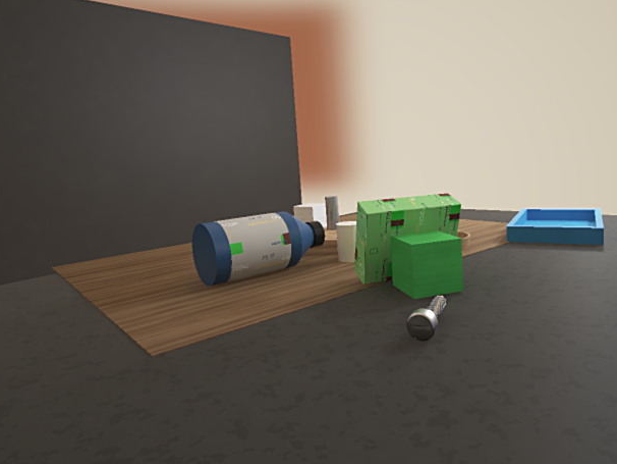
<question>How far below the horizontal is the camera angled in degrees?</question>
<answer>9</answer>
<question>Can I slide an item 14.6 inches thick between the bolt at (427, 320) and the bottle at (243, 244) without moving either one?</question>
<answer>no</answer>
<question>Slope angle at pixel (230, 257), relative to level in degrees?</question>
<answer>88</answer>
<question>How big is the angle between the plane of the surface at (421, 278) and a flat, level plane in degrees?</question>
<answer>90</answer>
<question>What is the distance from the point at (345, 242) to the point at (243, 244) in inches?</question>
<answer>4.7</answer>
